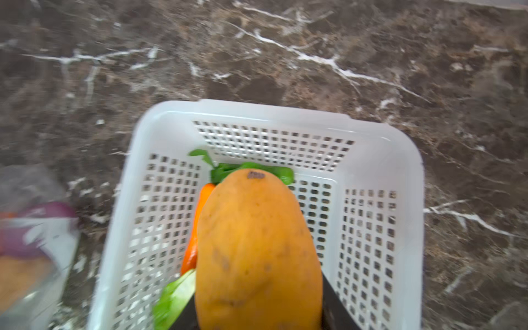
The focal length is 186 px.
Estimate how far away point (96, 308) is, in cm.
16.8
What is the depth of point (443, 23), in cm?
27.1
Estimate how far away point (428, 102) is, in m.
0.258
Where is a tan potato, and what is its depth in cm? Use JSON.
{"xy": [257, 251], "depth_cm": 5.8}
